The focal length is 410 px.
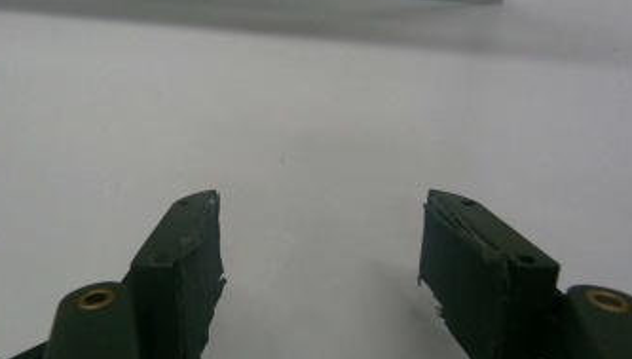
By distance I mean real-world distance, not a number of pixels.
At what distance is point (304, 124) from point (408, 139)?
41 mm

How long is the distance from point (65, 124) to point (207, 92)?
0.216 feet

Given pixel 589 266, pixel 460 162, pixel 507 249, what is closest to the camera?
pixel 507 249

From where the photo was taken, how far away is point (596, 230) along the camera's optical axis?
0.131 metres

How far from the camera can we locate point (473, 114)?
0.162 metres

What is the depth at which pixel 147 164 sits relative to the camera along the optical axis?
160mm

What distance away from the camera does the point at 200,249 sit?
0.079m

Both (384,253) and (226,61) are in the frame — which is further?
(226,61)

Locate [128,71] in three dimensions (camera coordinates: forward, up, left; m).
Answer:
(0.196, 0.053, 0.091)

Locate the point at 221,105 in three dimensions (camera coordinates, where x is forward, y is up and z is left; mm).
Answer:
(176, 32, 41)

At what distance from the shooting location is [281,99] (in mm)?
175

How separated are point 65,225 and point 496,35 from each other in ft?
0.633

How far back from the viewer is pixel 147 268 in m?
0.067

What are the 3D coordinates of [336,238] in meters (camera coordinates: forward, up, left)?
(0.135, -0.019, -0.007)

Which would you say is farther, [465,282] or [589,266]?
[589,266]

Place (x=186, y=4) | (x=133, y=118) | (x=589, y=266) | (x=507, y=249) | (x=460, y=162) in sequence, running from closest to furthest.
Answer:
(x=507, y=249) < (x=589, y=266) < (x=460, y=162) < (x=133, y=118) < (x=186, y=4)

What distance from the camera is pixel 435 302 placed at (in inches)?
4.75

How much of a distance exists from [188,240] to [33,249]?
4.08 inches

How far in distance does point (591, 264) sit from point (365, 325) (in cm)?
6.8

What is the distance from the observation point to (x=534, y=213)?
136 millimetres

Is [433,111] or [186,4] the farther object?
[186,4]

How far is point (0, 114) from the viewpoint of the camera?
186mm

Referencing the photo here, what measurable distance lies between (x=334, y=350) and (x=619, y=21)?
182 mm
